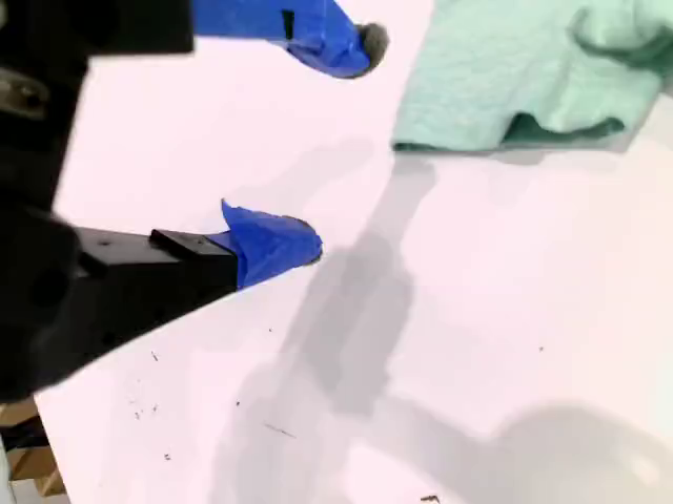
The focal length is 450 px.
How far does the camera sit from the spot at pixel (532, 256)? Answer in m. Estimated at 0.13m.
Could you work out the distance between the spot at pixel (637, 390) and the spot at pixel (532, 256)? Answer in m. That's roughly 0.04m.
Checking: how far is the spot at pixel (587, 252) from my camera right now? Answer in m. Close to 0.12m.
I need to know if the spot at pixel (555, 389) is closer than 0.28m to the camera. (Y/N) Y.
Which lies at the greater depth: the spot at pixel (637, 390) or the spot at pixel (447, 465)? My answer is the spot at pixel (447, 465).
